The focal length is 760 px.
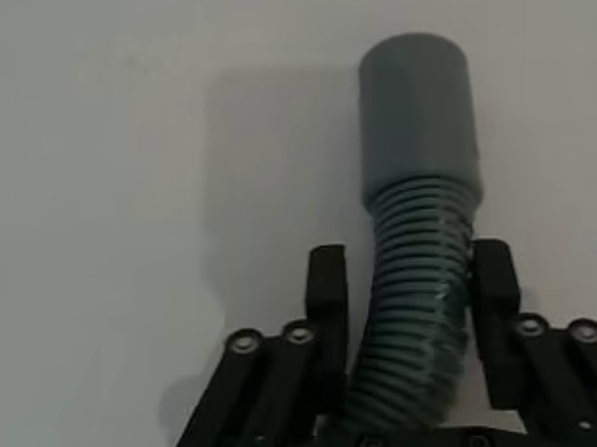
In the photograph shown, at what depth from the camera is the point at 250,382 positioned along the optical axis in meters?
0.146

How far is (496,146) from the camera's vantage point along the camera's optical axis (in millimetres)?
175

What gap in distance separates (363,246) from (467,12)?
0.069 meters

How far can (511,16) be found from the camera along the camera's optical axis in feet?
0.617

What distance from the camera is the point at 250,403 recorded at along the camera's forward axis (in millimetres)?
144

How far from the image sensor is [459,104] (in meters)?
0.171

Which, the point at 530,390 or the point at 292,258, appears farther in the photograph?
the point at 292,258

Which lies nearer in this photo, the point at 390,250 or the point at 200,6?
the point at 390,250

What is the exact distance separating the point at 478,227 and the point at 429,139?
0.023 meters

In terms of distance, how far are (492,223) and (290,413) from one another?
64mm

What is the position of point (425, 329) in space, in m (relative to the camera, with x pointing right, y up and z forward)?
(0.027, -0.022, 0.156)

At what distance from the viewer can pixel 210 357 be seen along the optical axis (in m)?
0.163

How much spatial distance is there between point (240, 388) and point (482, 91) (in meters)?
0.092

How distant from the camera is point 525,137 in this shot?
17.5 centimetres

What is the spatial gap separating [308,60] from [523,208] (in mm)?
65

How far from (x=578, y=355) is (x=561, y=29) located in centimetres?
8.8

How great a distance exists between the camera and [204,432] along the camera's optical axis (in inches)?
5.31

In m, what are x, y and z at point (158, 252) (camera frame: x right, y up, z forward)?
(-0.031, -0.006, 0.173)

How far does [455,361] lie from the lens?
0.509ft

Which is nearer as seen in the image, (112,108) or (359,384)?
(359,384)

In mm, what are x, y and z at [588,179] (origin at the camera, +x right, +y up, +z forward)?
(68, 10, 170)
